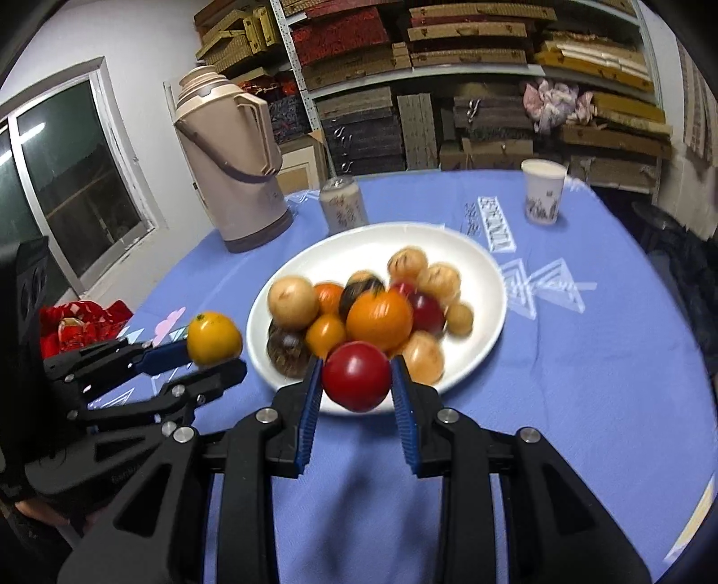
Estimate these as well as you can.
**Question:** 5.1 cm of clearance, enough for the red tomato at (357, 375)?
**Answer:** Yes.

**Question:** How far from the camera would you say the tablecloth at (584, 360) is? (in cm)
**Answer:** About 17.4 cm.

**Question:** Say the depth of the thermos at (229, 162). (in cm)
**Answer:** About 38.6 cm.

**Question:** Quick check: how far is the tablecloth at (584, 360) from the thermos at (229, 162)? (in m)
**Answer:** About 0.537 m.

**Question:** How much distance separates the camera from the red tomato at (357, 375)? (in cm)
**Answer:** About 10.5 cm.

